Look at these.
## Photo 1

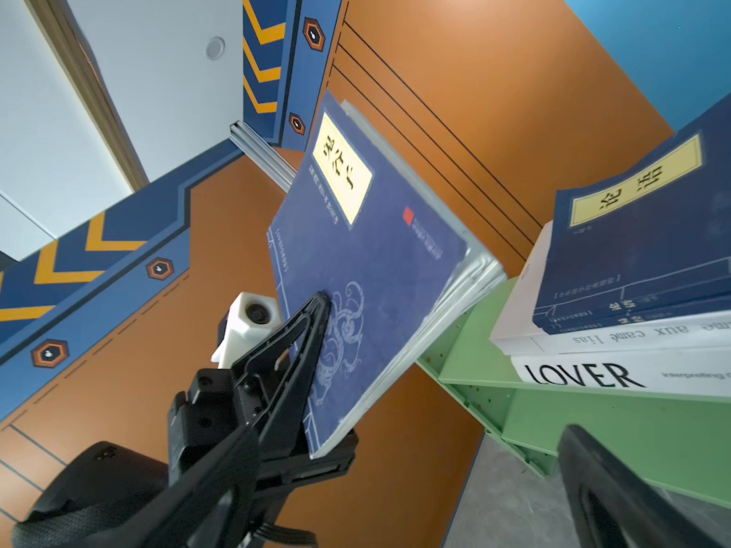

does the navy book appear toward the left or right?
Right.
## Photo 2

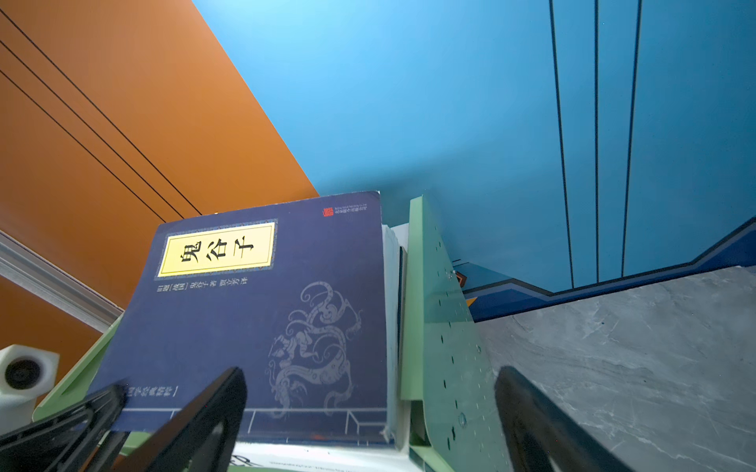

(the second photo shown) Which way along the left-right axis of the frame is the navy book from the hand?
Left.
